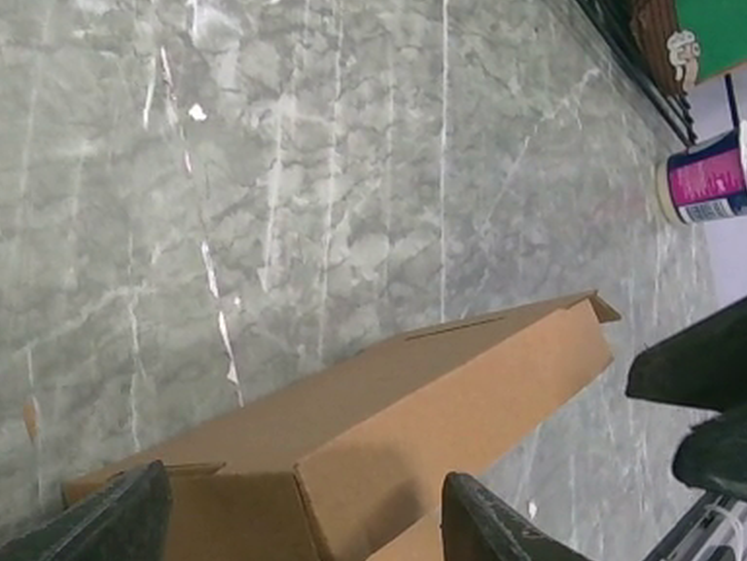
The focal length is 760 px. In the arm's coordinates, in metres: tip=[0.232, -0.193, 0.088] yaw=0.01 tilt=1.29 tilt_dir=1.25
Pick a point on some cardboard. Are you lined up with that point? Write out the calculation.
Cardboard: at (306, 478)
Where the gripper would land if lowered vertically: (301, 485)
Offset right in the image ≈ -0.007 m
Offset up in the image ≈ 0.000 m
Image right, in the arm's axes = (cos(yaw), sin(yaw)) = (cos(0.01), sin(0.01)) = (1.000, 0.010)
Image up, in the arm's axes = (-sin(yaw), cos(yaw)) = (-0.010, 1.000)
Move = offset right · image right + offset up · image up = -0.007 · (1.000, 0.010) + 0.000 · (-0.010, 1.000) = (-0.007, 0.000) m
Goal = tip + move = (0.232, -0.193) + (-0.007, 0.000) = (0.225, -0.193) m
Length of the move = √((-0.007)² + 0.000²) = 0.007 m
Lined up (within 0.02 m)? 0.007 < 0.02, so yes
